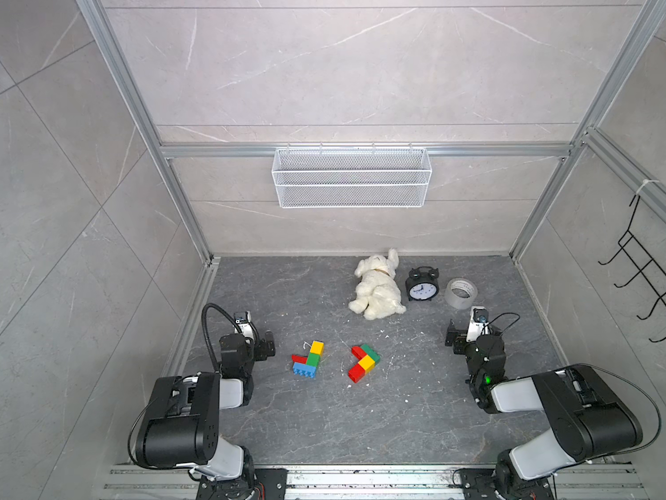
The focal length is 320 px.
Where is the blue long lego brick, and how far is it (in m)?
(301, 368), 0.915 m
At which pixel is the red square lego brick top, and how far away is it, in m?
(357, 372), 0.913 m
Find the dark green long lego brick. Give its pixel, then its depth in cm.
(369, 352), 94.7 cm
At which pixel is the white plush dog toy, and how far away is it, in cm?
(378, 297), 98.8 cm
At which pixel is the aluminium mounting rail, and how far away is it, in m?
(596, 487), 0.765 m
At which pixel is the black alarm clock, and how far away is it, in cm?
(422, 283), 103.7 cm
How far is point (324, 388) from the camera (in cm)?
90.6
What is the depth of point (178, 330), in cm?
109.2
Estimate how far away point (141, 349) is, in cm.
89.3
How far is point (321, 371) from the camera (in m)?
0.94
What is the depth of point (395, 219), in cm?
116.2
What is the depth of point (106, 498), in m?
0.75
